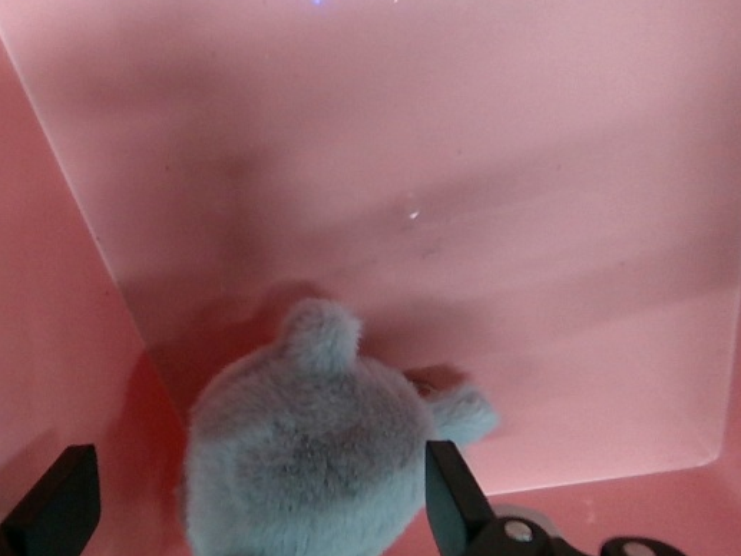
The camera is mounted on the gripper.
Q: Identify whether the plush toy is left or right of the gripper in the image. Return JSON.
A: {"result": "right"}
